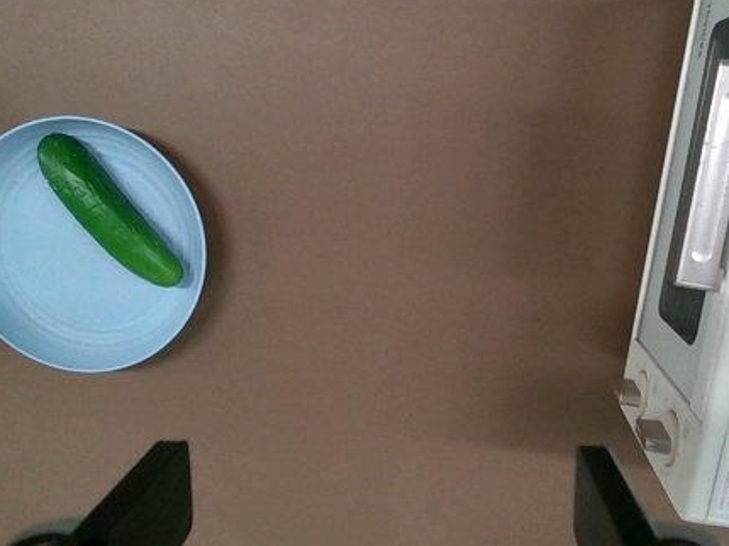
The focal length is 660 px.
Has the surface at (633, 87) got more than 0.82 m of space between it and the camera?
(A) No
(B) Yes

A

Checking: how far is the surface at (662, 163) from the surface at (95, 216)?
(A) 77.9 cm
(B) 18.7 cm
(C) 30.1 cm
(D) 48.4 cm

D

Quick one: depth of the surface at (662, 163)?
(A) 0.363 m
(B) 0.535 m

B

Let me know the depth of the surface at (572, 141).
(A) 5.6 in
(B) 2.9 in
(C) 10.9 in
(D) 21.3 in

D

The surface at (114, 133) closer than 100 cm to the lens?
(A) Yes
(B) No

A

